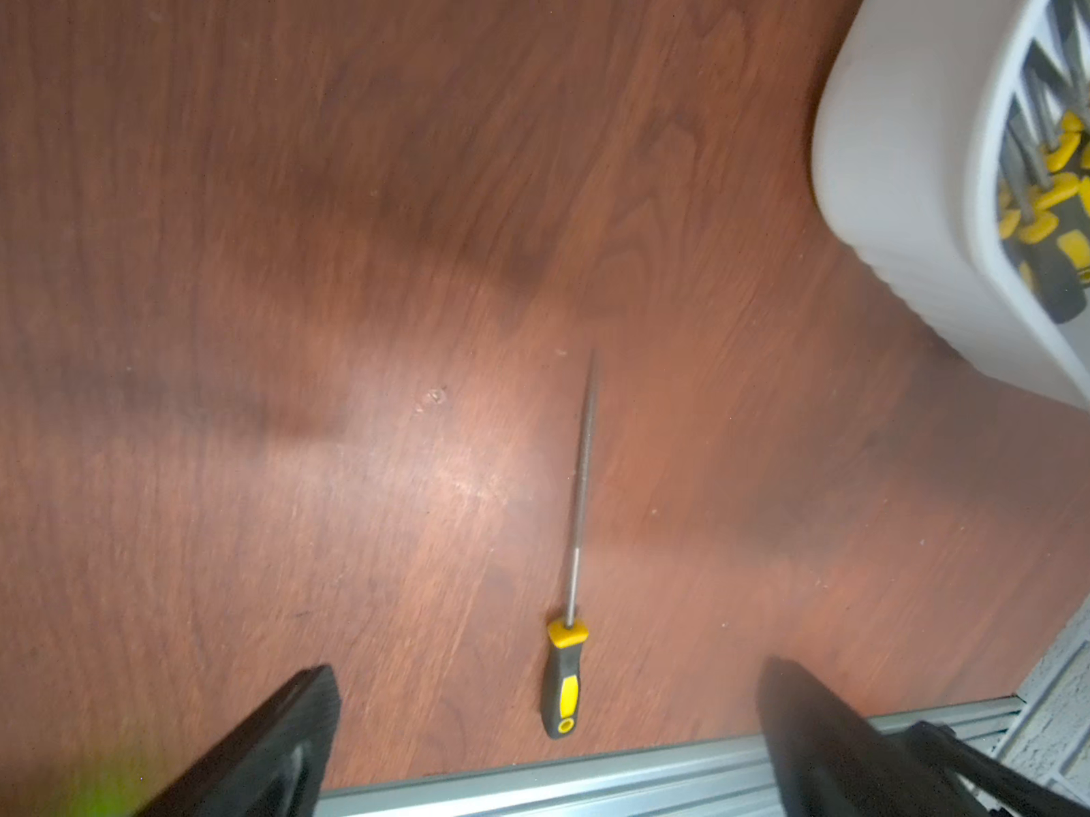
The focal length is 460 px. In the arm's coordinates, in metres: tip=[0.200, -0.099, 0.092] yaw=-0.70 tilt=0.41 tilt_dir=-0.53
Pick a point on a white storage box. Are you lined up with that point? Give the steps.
White storage box: pixel (923, 83)
Going straight down, the gripper lands at: (461, 482)
Offset right in the image ~ 0.123 m
Offset up in the image ~ 0.114 m
Image right, in the arm's axes = (cos(yaw), sin(yaw)) = (cos(-0.70), sin(-0.70)) = (0.765, -0.644)
Image up, in the arm's axes = (-sin(yaw), cos(yaw)) = (0.644, 0.765)
Move = offset right * image right + offset up * image up = 0.123 * (0.765, -0.644) + 0.114 * (0.644, 0.765) = (0.168, 0.008) m
New position = tip + move = (0.200, -0.099) + (0.168, 0.008) = (0.368, -0.091) m
Distance to move = sqrt(0.168**2 + 0.008**2) = 0.168 m
Lined up (within 0.02 m)? 0.168 >= 0.02, so no
